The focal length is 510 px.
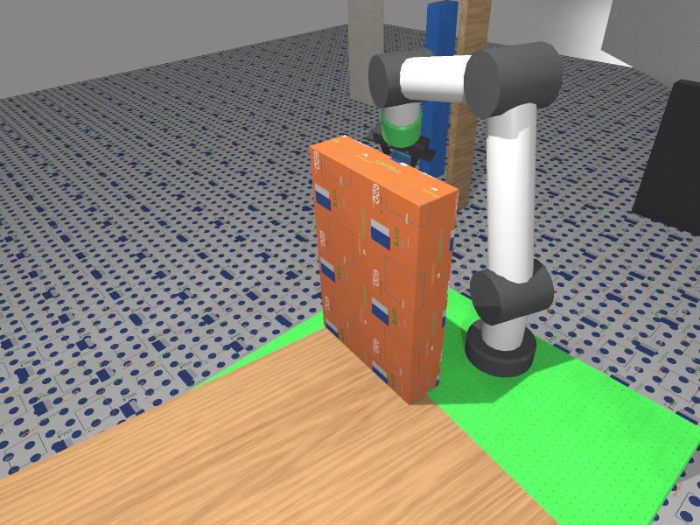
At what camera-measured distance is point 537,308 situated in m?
0.656

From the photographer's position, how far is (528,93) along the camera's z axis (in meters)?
0.548

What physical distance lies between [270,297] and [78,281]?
2.594ft

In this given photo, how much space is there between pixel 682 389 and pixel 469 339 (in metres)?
1.144

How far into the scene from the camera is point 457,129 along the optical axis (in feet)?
6.858

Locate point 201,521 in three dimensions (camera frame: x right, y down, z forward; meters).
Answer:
(-0.161, 0.280, 0.554)

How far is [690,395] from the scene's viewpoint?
147.5cm

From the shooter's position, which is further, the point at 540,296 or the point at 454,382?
the point at 454,382

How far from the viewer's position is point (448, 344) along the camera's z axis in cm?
76.1

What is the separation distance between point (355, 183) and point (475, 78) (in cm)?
17.7

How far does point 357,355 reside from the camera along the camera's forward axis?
742 millimetres

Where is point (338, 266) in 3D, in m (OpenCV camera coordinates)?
(-0.016, 0.005, 0.686)

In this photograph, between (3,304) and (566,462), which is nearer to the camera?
(566,462)

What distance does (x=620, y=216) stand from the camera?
2290 millimetres

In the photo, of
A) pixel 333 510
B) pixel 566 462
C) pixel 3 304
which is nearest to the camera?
pixel 333 510

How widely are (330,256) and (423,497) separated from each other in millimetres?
316

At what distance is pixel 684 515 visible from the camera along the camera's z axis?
1.196 m

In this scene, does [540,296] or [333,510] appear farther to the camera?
[540,296]

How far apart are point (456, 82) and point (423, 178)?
0.485 feet

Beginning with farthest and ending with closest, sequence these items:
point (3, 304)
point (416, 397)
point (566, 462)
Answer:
point (3, 304) > point (416, 397) > point (566, 462)

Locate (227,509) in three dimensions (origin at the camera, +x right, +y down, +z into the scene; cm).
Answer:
(-13.5, 27.3, 56.4)

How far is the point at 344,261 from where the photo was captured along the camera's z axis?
0.666 meters

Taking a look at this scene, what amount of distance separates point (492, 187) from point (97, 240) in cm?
209.6
